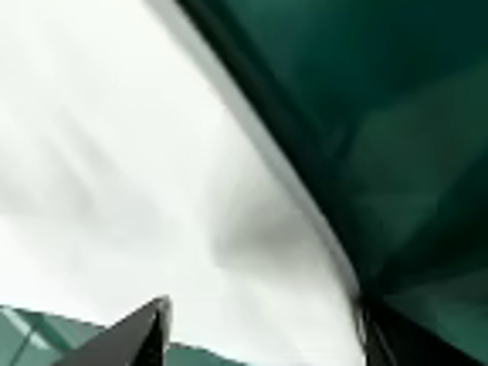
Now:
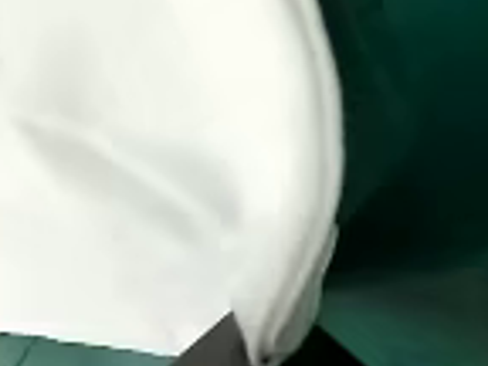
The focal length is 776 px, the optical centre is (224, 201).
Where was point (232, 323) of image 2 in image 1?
on the gripper
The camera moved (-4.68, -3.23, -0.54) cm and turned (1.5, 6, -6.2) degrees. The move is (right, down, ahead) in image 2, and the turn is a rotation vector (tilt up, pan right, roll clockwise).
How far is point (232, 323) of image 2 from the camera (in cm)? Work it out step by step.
Same point in image 1: it moves with the camera, so can't triangulate
Depth ≈ 14.9 cm
